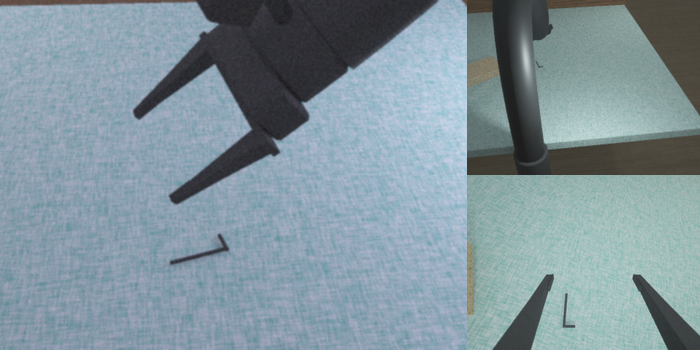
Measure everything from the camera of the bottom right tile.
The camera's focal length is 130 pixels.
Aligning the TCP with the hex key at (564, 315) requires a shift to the left.
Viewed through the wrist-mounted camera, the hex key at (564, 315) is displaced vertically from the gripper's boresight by 9.7 cm down.
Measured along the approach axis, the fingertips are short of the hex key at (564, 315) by 2.9 cm.
